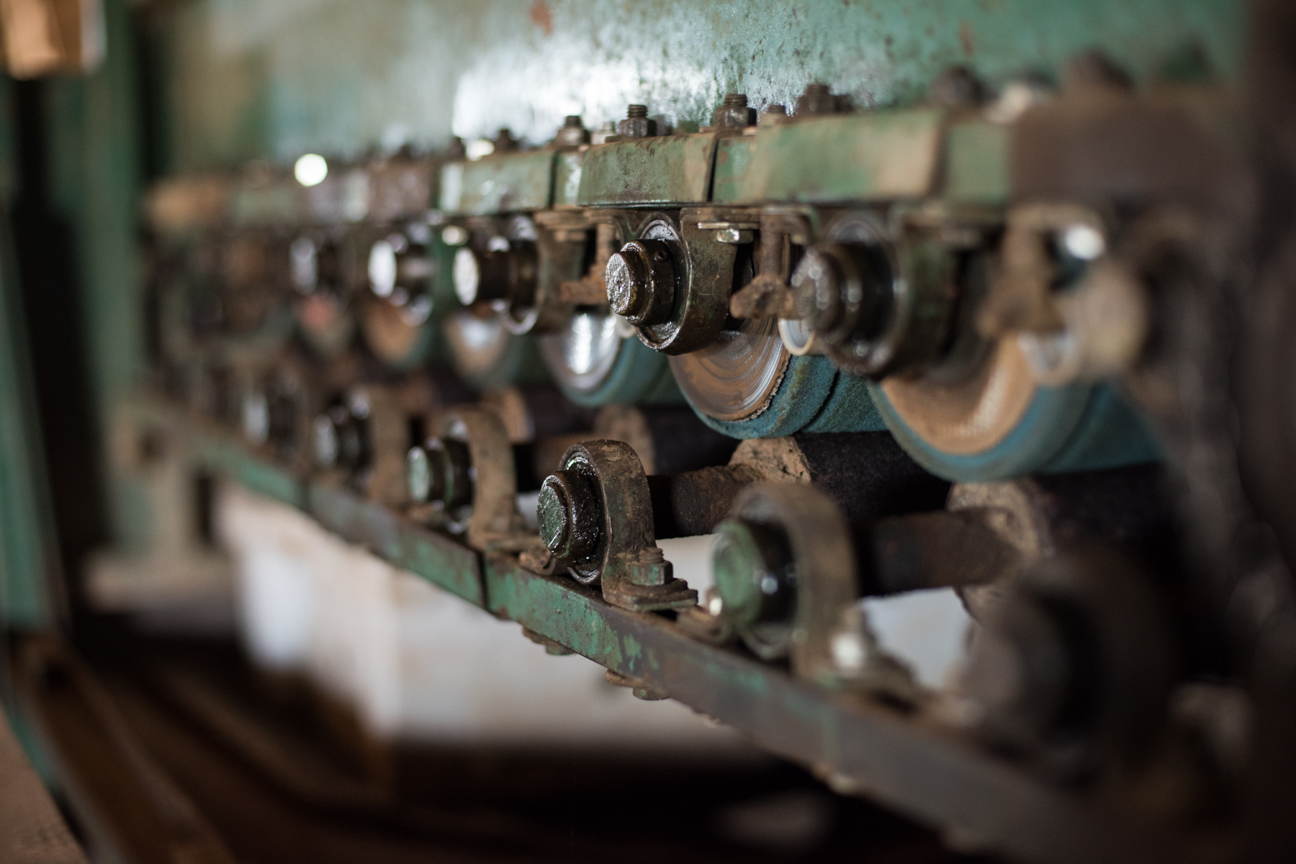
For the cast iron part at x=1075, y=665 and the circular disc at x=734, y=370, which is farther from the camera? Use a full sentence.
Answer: From the camera's viewpoint, the farther of the cast iron part at x=1075, y=665 and the circular disc at x=734, y=370 is the circular disc.
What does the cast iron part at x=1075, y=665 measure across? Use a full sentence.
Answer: Side to side, the width of the cast iron part at x=1075, y=665 is about 0.10 meters.
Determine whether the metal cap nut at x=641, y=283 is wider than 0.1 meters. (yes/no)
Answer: No.
